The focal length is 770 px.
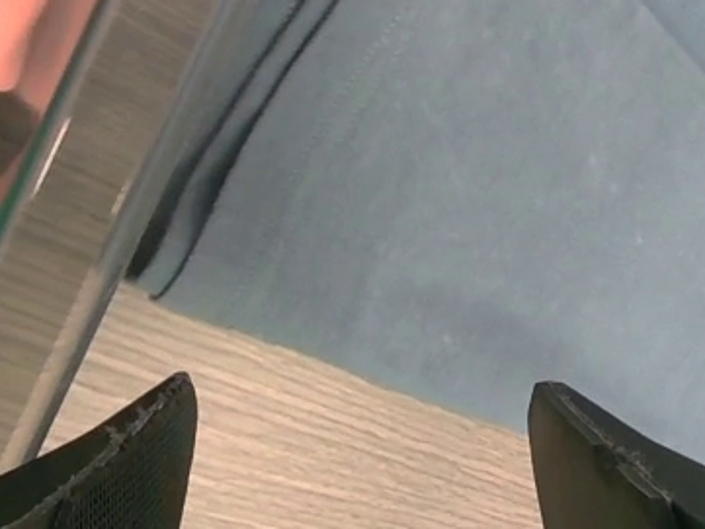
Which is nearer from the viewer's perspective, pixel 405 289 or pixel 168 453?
pixel 168 453

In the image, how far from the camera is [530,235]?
0.775 feet

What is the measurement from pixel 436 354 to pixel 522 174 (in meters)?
0.060

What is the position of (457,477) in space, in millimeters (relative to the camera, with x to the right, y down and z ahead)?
(36, 72, 255)

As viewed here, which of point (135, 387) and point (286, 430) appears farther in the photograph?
point (286, 430)

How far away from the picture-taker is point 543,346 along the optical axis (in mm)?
252

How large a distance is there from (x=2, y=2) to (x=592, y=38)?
6.28 inches

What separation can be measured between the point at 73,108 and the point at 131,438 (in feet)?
0.312

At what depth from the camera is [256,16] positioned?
0.610ft

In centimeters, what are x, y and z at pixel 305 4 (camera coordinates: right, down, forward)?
(-1.1, -6.3, 18.9)

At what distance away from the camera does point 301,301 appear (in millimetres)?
213

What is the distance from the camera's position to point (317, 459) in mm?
230

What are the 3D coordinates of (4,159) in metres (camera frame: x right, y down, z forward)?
(-0.077, -0.023, 0.173)

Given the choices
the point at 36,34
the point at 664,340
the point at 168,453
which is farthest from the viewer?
the point at 664,340

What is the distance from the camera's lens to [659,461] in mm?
96

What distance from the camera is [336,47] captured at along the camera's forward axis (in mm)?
195

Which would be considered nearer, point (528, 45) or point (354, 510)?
point (528, 45)

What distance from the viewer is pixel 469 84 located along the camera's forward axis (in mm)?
213

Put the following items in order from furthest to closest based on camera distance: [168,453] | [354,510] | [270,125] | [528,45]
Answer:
[354,510] > [528,45] > [270,125] > [168,453]

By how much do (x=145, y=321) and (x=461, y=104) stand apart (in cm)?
10.3

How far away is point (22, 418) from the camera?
19.2 cm

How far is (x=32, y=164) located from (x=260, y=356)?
0.076m

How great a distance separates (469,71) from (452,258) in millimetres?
54
